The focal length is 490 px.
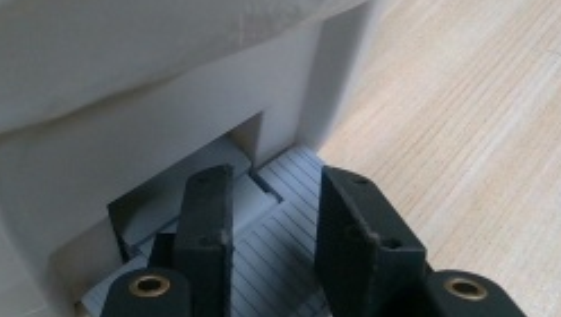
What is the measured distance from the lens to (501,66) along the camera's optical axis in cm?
18.2

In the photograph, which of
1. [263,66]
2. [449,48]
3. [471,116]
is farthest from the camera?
[449,48]

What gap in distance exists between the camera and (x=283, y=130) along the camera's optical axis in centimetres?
10.9

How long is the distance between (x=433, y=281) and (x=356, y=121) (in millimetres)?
94

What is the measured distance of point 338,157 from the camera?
149 millimetres

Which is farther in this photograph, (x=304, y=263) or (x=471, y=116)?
(x=471, y=116)

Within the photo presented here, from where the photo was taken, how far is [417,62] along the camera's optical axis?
18.0 centimetres

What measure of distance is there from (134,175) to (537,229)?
0.372ft

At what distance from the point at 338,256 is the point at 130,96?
4.6 cm

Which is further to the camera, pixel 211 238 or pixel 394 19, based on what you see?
pixel 394 19

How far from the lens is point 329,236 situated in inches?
3.59

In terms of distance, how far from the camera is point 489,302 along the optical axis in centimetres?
6.5

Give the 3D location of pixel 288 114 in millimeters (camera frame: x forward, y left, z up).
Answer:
(104, -1, 9)

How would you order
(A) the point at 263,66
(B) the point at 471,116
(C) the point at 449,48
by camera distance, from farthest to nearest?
(C) the point at 449,48
(B) the point at 471,116
(A) the point at 263,66

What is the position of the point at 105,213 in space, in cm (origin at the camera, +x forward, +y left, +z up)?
(7.7, 2.9, -0.9)

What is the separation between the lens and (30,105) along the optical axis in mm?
39

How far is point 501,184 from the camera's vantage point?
14.8 centimetres

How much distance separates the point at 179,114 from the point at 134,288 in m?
0.03

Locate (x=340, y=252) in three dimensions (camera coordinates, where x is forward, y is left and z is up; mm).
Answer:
(84, -10, -16)

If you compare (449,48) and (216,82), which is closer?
(216,82)

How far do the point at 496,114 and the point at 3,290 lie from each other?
0.497 feet

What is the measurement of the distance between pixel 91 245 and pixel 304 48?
52mm

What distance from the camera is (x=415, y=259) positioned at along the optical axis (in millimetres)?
71
